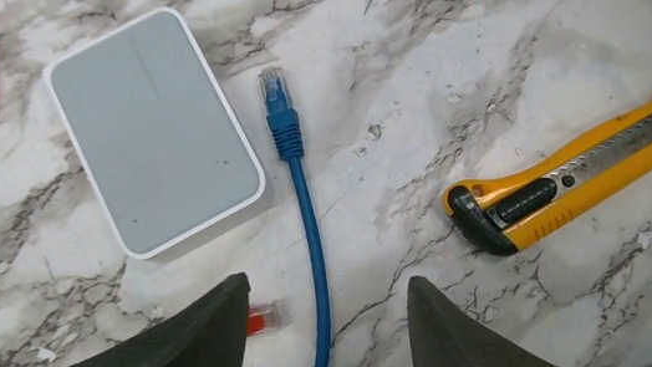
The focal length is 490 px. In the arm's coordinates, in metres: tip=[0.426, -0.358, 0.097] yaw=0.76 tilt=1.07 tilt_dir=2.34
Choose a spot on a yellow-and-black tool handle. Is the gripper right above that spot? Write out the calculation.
Yellow-and-black tool handle: pixel (504, 213)
Where the gripper would land: (339, 298)
Gap right in the picture ≈ 0.071 m
Gap up in the picture ≈ 0.034 m
Picture right, in the arm's axes = (cos(yaw), sin(yaw)) = (cos(0.76), sin(0.76)) = (0.725, 0.689)
Picture up, in the arm's axes = (-sin(yaw), cos(yaw)) = (-0.689, 0.725)
Move = gap right * picture right + gap up * picture up = 0.071 * (0.725, 0.689) + 0.034 * (-0.689, 0.725) = (0.028, 0.074) m
Target = tip + move = (0.426, -0.358) + (0.028, 0.074) = (0.454, -0.284) m
Length of the move = sqrt(0.028^2 + 0.074^2) = 0.079 m
Lined up (within 0.02 m)? 0.079 >= 0.02, so no
